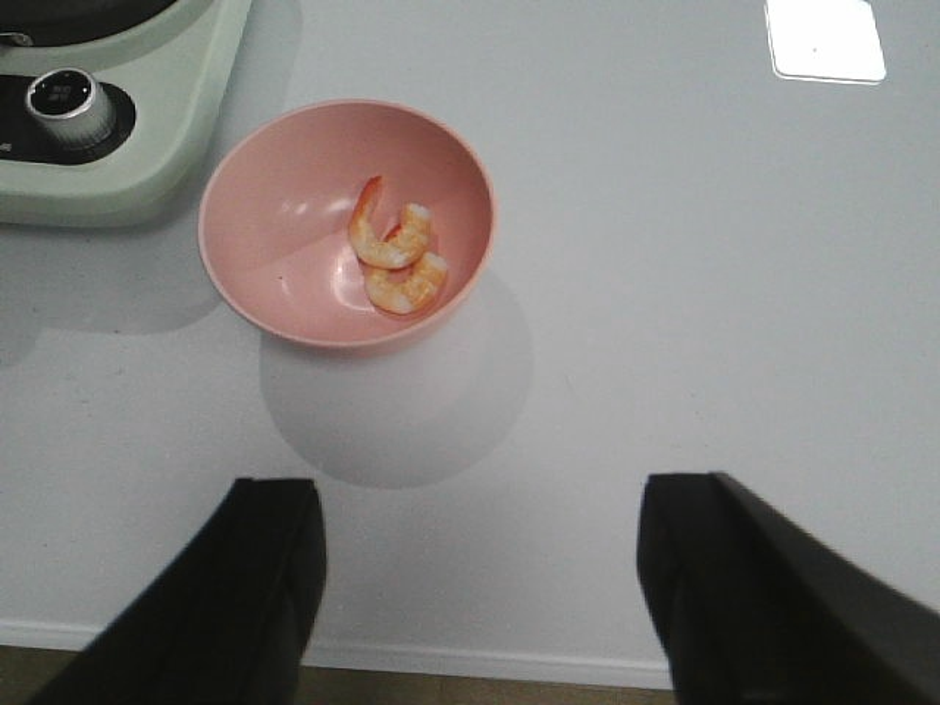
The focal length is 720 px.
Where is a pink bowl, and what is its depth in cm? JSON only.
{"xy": [279, 257], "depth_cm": 36.7}
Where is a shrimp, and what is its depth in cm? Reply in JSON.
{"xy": [403, 297], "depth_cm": 36.0}
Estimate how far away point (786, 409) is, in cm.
35.7
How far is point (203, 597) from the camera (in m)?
0.086
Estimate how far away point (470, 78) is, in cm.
44.5
